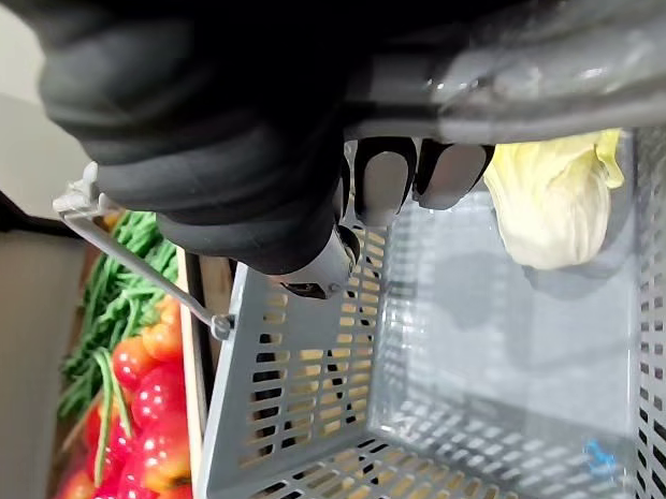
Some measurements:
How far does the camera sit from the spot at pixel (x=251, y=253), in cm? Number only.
7.5
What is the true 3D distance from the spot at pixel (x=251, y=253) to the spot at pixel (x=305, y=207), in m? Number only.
0.018
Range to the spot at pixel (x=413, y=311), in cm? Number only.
33.6
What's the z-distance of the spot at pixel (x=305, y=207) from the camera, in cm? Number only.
6.8
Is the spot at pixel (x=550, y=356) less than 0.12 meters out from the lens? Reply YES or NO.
NO.
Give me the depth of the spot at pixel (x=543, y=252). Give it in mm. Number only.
245
